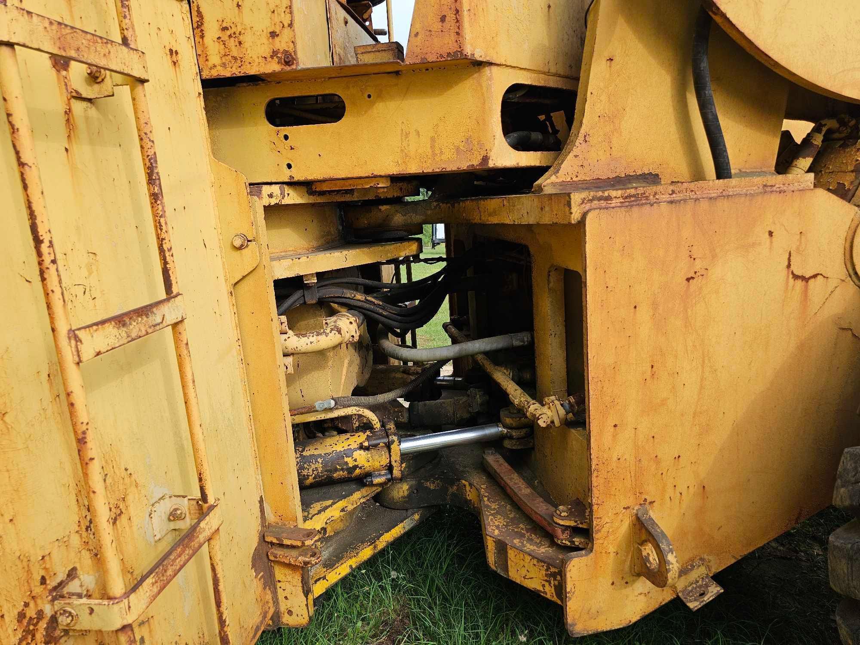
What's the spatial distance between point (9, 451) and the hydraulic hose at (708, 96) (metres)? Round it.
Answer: about 2.4 m
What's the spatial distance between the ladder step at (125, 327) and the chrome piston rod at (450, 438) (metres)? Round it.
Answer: about 1.6 m
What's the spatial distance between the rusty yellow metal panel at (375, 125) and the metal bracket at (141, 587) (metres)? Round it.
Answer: about 1.8 m
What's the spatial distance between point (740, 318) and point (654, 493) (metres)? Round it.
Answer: about 0.7 m
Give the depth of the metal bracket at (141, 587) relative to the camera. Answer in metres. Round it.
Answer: about 2.1 m
